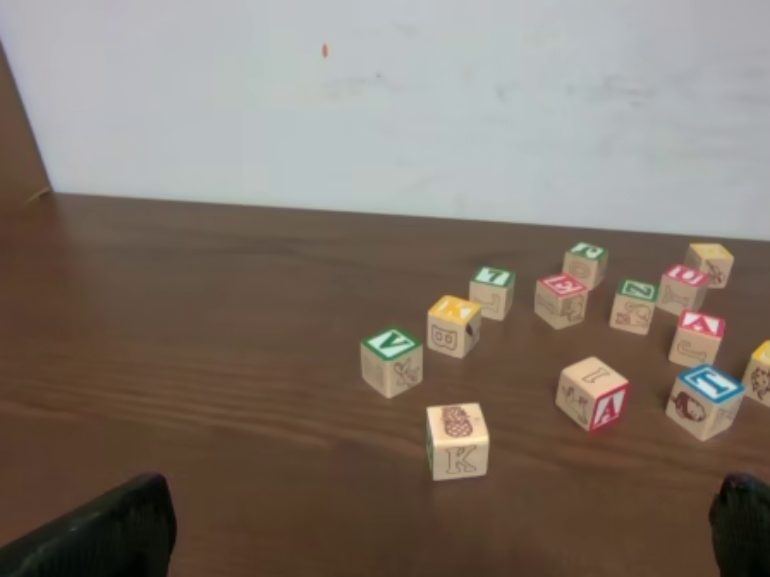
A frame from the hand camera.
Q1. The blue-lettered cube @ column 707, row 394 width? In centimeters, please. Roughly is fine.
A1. 4 centimeters

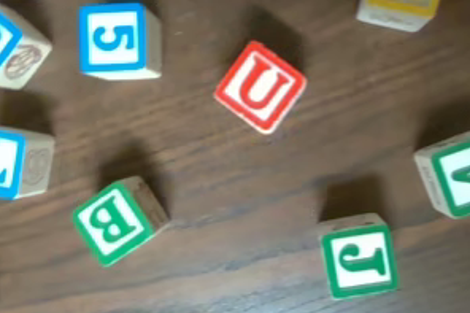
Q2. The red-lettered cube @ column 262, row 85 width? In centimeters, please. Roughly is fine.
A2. 3 centimeters

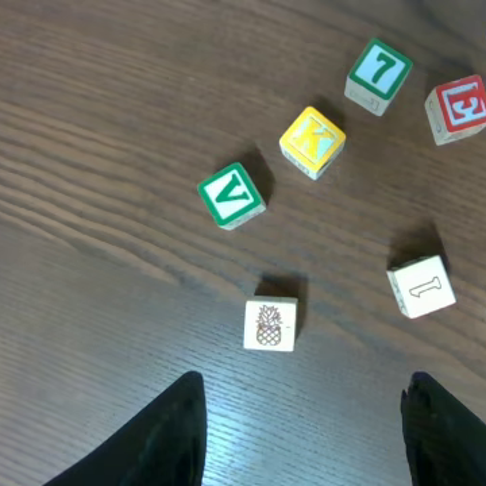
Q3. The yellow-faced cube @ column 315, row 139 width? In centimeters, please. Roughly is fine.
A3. 3 centimeters

